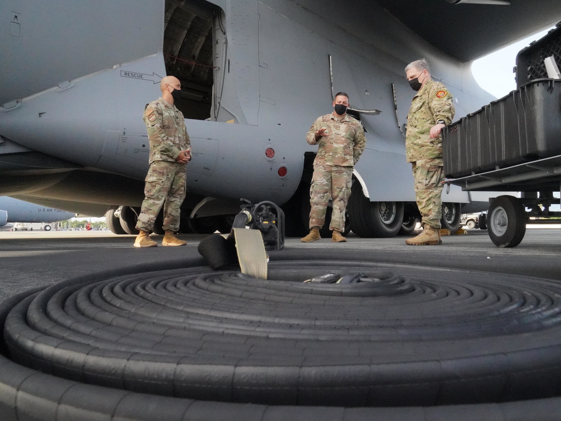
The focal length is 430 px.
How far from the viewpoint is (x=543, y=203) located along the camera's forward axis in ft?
10.8

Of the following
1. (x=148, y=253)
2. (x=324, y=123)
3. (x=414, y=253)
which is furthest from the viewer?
(x=324, y=123)

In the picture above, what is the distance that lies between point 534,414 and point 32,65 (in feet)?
12.8

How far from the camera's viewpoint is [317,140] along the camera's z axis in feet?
14.0

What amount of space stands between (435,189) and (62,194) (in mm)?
4441

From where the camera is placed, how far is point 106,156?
3833 mm

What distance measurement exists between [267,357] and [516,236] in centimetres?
310

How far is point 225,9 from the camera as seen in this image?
4404 mm

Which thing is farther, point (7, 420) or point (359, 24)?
point (359, 24)

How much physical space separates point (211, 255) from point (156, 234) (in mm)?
6548

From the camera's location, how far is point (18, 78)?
132 inches

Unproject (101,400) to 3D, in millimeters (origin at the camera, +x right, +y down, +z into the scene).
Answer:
(-190, 202, 464)

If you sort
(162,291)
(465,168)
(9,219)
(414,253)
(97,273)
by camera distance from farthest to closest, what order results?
(9,219), (465,168), (414,253), (97,273), (162,291)

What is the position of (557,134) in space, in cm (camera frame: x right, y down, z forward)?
(145, -40, 224)

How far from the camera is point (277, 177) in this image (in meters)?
4.66

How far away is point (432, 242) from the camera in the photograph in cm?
358

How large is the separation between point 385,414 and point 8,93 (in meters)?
3.80

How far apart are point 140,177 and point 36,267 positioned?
7.73ft

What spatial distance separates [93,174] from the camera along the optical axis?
4847 millimetres

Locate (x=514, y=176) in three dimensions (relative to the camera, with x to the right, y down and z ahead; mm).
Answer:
(1527, -222, 2796)

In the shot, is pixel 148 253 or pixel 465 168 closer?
pixel 148 253

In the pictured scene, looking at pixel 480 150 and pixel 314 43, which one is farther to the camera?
pixel 314 43

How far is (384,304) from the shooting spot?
94 cm
